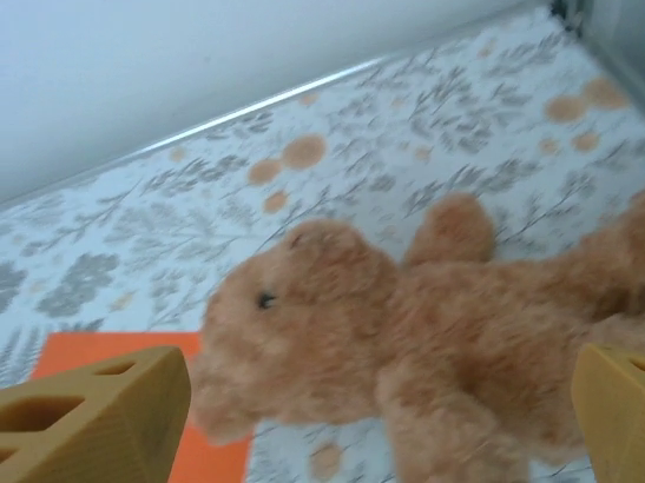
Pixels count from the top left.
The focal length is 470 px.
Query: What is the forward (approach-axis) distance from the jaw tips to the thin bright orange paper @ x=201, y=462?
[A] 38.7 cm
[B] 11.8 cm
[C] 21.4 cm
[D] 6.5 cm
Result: B
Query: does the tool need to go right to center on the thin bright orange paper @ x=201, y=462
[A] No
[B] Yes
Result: A
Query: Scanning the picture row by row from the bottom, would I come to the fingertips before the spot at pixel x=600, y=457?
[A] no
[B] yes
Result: A
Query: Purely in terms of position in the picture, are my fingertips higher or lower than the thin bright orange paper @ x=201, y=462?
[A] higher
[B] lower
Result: A
